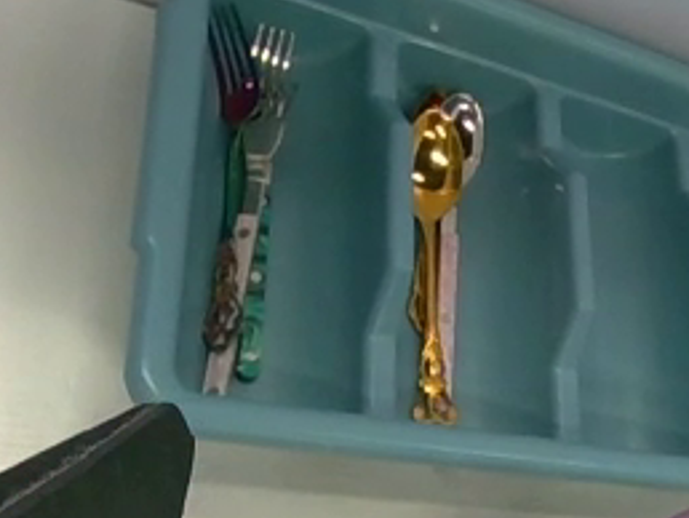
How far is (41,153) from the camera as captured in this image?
0.584 m

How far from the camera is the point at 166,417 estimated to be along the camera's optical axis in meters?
0.149

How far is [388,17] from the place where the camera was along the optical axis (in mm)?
639

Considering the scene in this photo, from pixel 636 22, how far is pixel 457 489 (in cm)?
33.2

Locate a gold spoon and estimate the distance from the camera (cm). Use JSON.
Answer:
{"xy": [436, 185], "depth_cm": 64.4}

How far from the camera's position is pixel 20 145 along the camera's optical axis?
581 mm

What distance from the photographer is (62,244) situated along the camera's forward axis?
569mm

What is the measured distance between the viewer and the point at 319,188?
24.75 inches

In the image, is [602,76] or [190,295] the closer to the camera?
[190,295]

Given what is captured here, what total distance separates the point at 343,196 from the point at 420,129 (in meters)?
0.065

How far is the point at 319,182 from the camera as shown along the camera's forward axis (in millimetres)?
629

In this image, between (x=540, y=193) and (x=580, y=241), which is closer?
(x=580, y=241)

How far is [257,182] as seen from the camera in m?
0.604

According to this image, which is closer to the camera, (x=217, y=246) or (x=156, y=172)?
(x=156, y=172)

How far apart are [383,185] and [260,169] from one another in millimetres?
74

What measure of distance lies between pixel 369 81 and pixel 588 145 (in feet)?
0.617

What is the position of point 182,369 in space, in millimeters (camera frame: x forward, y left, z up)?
(545, 79, -56)

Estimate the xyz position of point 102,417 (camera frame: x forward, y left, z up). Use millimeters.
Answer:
(541, 118, -79)
